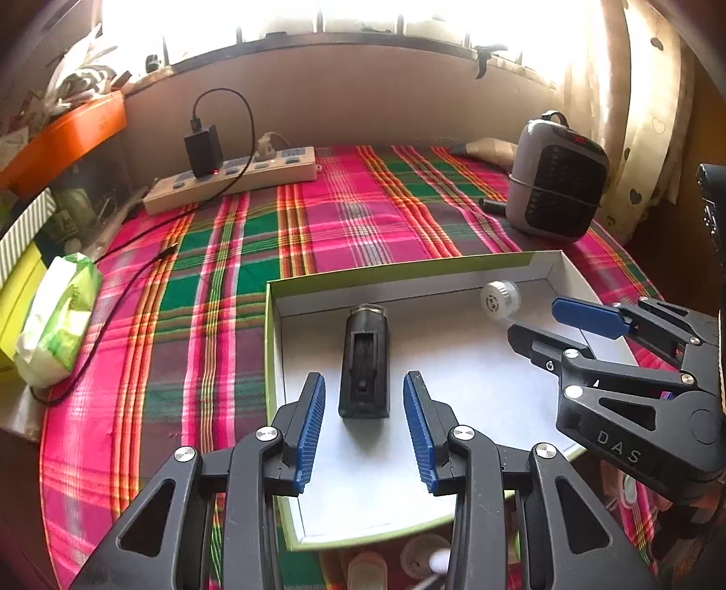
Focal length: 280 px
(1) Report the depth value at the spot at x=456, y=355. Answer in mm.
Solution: Maybe 174 mm.
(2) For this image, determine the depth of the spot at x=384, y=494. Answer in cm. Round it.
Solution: Looks like 12 cm.
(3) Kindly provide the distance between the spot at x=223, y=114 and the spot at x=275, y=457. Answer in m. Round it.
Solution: Best guess: 0.51 m.
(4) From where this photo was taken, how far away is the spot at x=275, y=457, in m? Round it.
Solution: Approximately 0.07 m.
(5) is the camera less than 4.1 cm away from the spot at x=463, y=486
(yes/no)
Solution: No
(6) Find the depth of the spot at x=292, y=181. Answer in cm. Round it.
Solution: About 33 cm.
